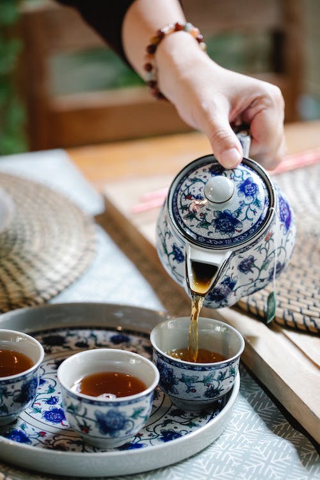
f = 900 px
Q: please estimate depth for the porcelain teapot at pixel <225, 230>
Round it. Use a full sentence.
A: The porcelain teapot at pixel <225, 230> appears at a camera distance of 66 cm.
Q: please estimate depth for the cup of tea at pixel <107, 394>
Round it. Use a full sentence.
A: The cup of tea at pixel <107, 394> appears at a camera distance of 63 cm.
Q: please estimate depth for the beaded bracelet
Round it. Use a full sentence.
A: The beaded bracelet appears at a camera distance of 85 cm.
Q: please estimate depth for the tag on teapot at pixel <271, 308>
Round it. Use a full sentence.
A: The tag on teapot at pixel <271, 308> appears at a camera distance of 74 cm.
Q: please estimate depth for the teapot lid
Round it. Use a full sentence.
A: The teapot lid appears at a camera distance of 66 cm.
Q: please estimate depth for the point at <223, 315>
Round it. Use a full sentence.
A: The point at <223, 315> appears at a camera distance of 76 cm.
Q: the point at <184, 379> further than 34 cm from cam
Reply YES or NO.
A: YES
